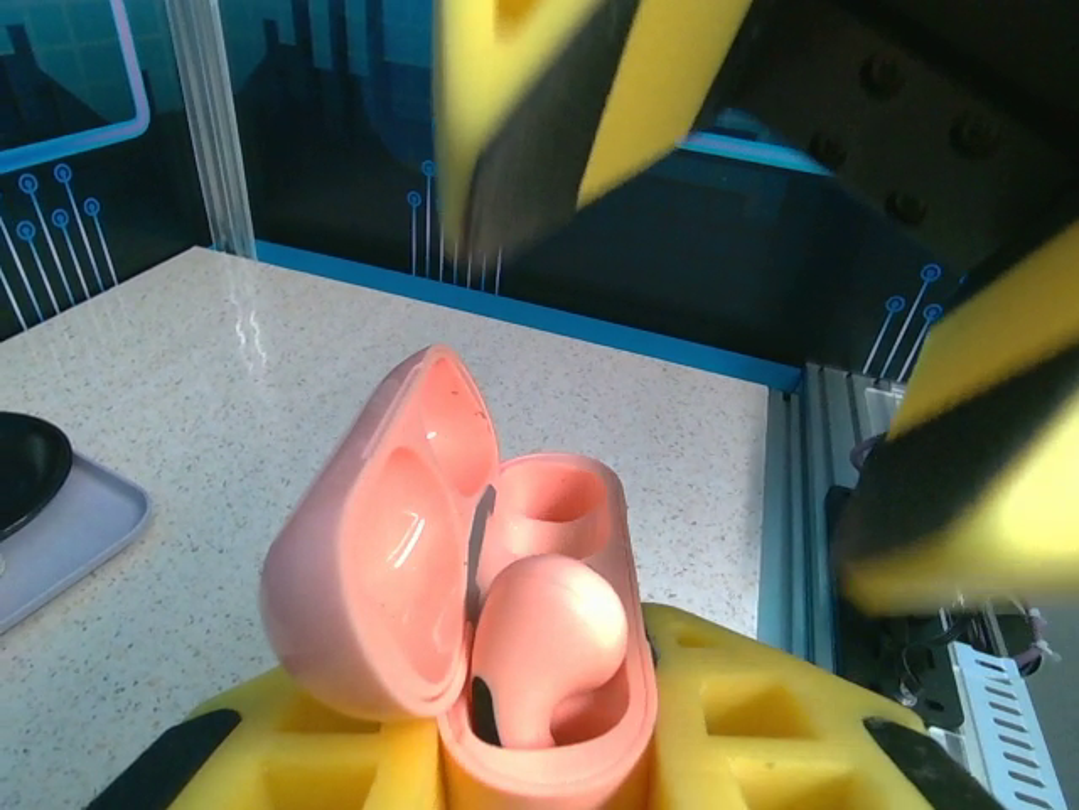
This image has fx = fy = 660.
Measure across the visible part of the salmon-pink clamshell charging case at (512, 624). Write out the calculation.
Physical size ≈ 4.1 cm
Endpoints: (318, 478), (652, 729)
Size in the image = √((652 − 318)² + (729 − 478)²) = 418 px
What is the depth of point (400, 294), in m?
0.776
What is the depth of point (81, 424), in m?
0.526
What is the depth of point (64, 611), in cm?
39.3
